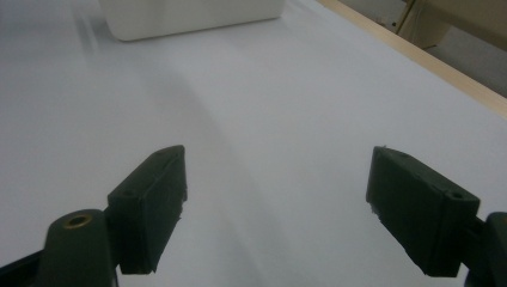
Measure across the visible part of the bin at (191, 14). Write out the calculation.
True size ≈ 23.4 cm
Edges: (105, 20), (267, 20)
Apparent size = 267 - 105 = 162 px
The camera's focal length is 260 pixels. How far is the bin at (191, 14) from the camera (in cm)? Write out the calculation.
Depth = focal length * true size / apparent size = 260 * 23.4 / 162 = 37.6 cm
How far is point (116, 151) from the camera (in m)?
0.226
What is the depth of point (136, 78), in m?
0.293
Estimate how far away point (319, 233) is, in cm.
19.4
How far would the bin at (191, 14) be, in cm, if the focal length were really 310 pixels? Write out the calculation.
Depth = focal length * true size / apparent size = 310 * 23.4 / 162 = 44.8 cm
